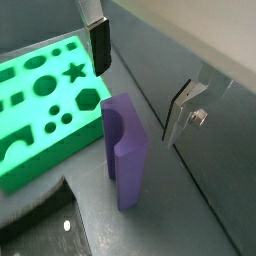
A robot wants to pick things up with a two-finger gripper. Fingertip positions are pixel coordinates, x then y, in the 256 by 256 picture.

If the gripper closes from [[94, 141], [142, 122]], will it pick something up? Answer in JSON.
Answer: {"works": true}

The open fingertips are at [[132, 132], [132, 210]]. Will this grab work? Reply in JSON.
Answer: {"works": false, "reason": "finger_hits_object"}

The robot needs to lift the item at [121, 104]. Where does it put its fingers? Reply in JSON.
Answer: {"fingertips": [[100, 142], [146, 130]]}

